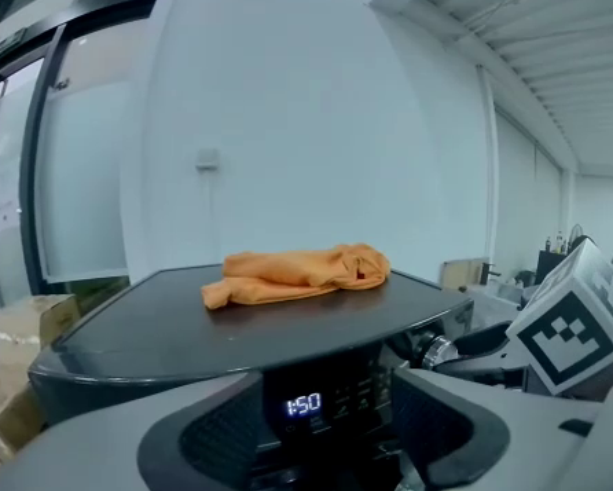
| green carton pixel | Not in the image |
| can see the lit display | Yes |
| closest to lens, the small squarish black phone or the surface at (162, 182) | No small squarish black phone in this image |
